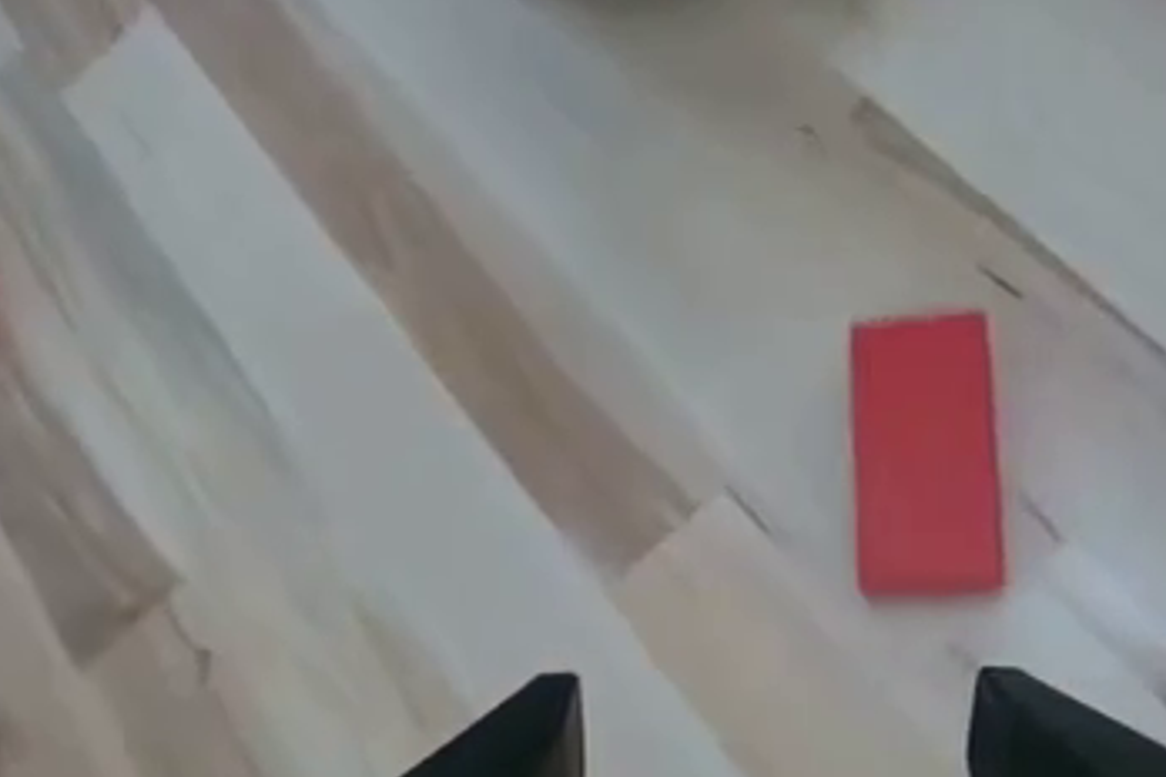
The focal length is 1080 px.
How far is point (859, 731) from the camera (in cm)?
23.3
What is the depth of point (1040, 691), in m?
0.100
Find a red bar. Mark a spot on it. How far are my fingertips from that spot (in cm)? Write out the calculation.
Where the fingertips would meet: at (778, 719), depth: about 10.9 cm
Red bar: at (926, 453), depth: about 23.0 cm
Ahead = object depth - fingertip depth = 23.0 - 10.9 = 12.1 cm
Right of the fingertips: about 4.3 cm
Down from the fingertips: about -3.6 cm
Straight-line distance = sqrt(ahead^2 + right^2 + down^2) = sqrt(12.1^2 + 4.3^2 + (-3.6)^2) = 13.3 cm
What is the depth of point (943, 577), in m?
0.223
